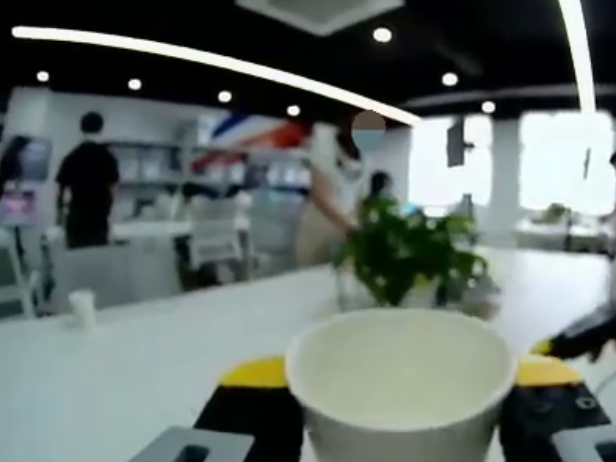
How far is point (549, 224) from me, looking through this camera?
about 3.148 m
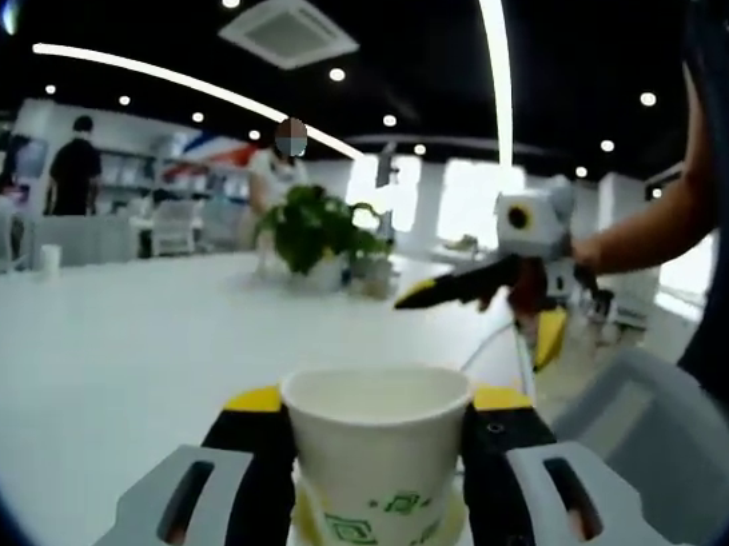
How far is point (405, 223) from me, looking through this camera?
about 5.757 m
